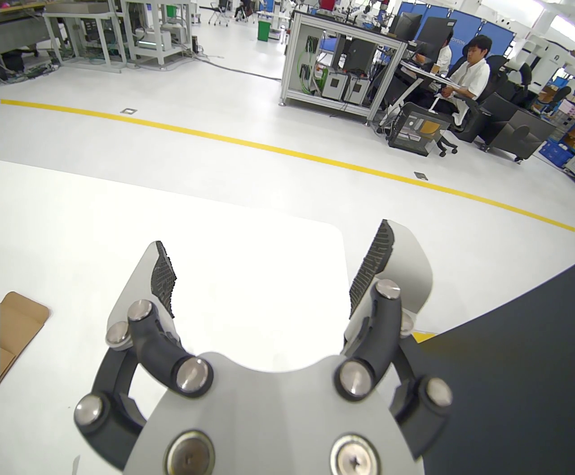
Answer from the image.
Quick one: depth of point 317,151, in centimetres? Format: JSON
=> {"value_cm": 202.7}
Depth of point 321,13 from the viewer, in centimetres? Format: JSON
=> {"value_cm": 214.2}
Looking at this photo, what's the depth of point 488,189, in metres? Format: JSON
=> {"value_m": 2.170}
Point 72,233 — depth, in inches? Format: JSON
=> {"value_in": 14.0}
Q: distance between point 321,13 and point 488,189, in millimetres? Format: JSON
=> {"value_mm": 2639}
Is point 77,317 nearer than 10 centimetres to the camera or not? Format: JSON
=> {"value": false}
